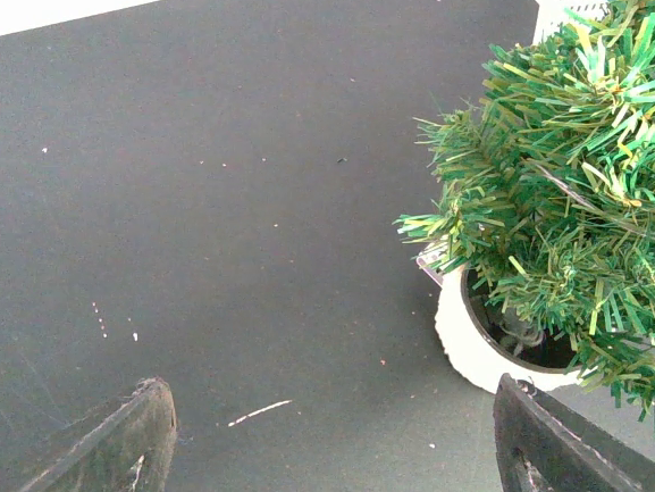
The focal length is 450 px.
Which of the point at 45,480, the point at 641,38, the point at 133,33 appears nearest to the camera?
the point at 45,480

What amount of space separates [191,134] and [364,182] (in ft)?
0.55

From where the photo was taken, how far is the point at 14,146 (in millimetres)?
393

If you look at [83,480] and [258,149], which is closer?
[83,480]

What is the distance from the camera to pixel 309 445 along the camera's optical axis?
0.28m

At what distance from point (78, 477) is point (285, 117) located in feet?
1.36

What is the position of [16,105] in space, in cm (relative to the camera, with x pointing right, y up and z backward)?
(-29.3, 13.2, -42.0)

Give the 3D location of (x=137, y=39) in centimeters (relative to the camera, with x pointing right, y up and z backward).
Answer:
(-20.8, 22.7, -49.0)

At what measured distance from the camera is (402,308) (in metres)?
0.34

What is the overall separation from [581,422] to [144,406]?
7.6 centimetres

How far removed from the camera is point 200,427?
282 mm

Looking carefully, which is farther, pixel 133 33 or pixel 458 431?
pixel 133 33

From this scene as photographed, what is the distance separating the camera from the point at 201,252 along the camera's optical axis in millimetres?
351

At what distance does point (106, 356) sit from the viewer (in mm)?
301

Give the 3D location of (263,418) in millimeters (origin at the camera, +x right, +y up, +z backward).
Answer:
(-41, -112, -288)

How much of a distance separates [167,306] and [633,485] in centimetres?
31.2

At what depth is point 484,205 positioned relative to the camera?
189mm

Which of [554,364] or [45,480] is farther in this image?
[554,364]

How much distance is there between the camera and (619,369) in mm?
190

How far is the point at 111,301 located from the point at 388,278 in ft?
0.68

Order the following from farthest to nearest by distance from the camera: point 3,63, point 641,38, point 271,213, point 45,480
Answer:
point 3,63 > point 271,213 > point 641,38 > point 45,480

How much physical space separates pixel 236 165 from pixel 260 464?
0.816ft

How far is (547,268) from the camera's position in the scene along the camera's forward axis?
0.18 m
